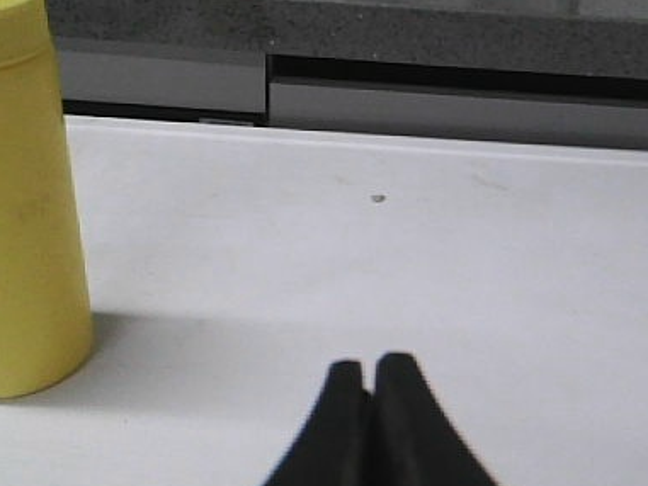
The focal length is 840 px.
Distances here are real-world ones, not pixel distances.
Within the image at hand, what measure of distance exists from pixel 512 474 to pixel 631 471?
4.8cm

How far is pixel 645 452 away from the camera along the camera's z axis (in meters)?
0.339

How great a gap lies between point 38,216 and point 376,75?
0.322m

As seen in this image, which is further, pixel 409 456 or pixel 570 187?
pixel 570 187

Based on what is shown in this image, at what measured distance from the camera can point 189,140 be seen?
0.572m

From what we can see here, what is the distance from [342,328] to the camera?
1.323ft

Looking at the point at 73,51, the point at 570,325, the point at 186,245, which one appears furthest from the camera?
the point at 73,51

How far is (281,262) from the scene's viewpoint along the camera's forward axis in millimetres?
451

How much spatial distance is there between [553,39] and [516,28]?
0.085ft

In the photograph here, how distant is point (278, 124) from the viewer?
601 millimetres

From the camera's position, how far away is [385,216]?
0.493m

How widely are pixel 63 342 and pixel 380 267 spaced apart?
0.167 metres

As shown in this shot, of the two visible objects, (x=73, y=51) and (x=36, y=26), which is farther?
(x=73, y=51)

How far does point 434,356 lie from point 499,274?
0.080 metres

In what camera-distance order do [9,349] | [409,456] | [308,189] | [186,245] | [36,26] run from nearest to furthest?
[409,456] < [36,26] < [9,349] < [186,245] < [308,189]

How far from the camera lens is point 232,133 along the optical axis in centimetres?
58.2

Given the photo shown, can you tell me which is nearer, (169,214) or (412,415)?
(412,415)

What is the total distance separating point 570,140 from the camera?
58.8 cm

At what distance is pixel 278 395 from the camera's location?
36.5cm

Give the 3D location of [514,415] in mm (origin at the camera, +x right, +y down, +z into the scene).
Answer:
(81, 73, 356)

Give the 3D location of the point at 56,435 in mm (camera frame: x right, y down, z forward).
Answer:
(-104, 75, 341)

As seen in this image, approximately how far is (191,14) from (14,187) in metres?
0.272

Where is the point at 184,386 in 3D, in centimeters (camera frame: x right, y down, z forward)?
(-5.9, 6.1, 36.7)
